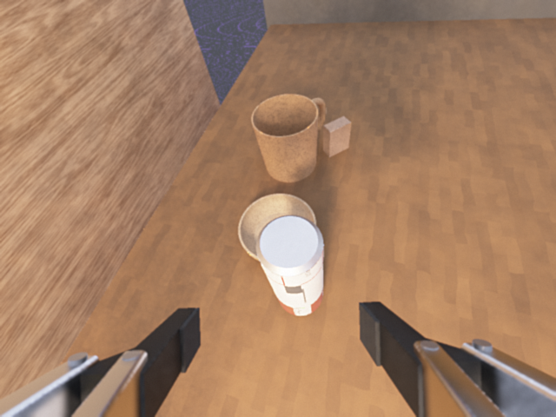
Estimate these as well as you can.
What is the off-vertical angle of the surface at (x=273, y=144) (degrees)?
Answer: 2
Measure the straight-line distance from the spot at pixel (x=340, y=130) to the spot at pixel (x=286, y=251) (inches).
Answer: 10.2
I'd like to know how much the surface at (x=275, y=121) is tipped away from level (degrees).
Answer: 87
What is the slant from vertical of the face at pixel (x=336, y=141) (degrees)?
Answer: 0
